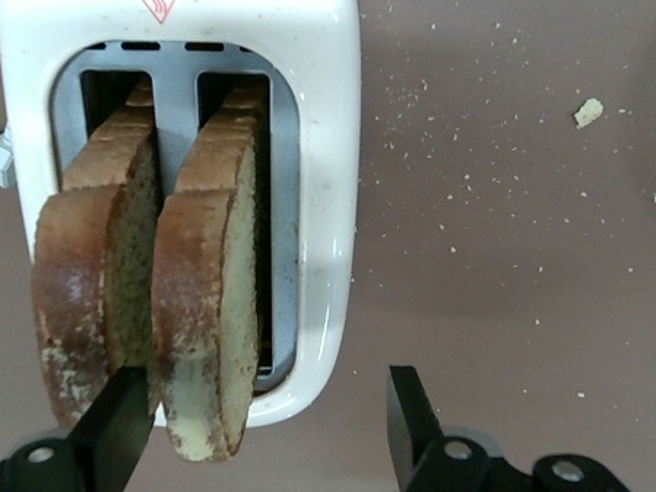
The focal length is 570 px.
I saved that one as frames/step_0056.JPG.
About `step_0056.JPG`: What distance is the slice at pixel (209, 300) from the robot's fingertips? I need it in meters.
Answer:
That's about 0.036 m.
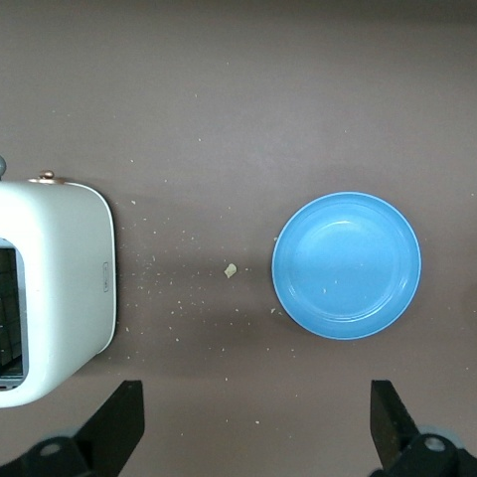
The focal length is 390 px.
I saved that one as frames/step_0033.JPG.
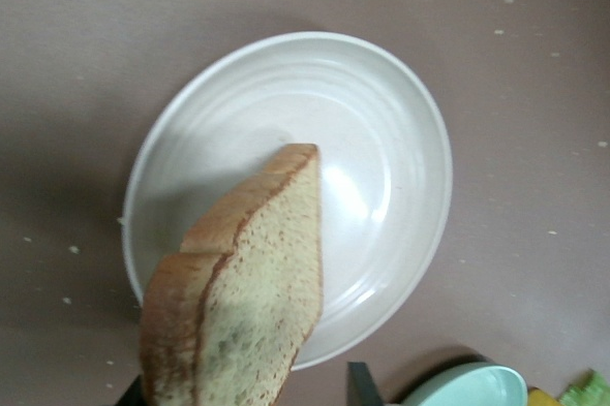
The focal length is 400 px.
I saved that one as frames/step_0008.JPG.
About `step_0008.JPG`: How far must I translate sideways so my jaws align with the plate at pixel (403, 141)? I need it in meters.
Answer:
Should be 0.084 m to the right.
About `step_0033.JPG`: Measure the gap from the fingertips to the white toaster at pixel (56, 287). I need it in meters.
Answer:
Something like 0.296 m.
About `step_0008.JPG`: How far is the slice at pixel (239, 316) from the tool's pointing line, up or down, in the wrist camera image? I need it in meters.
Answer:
Roughly 0.034 m up.
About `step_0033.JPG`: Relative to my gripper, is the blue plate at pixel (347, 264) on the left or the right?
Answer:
The answer is right.
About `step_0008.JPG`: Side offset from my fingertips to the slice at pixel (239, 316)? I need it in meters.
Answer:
It comes to 0.004 m to the left.
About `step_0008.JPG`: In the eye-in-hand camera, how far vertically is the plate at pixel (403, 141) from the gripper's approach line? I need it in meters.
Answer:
The plate at pixel (403, 141) is 0.107 m up.
